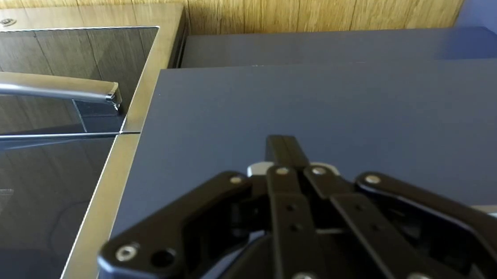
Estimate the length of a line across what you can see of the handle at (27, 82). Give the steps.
True size ≈ 2.9 cm
Edges: (26, 95), (29, 73)
Size in pixels = √((29 − 26)² + (95 − 73)²) = 22 px
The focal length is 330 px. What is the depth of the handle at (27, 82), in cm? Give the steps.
Distance = focal length × true size ÷ size in pixels = 330 × 2.9 ÷ 22 = 43.5 cm
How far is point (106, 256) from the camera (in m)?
0.08
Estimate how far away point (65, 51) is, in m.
0.62
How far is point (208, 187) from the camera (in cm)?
11.5
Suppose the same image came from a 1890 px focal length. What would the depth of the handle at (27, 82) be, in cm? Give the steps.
Distance = focal length × true size ÷ size in pixels = 1890 × 2.9 ÷ 22 = 249.1 cm
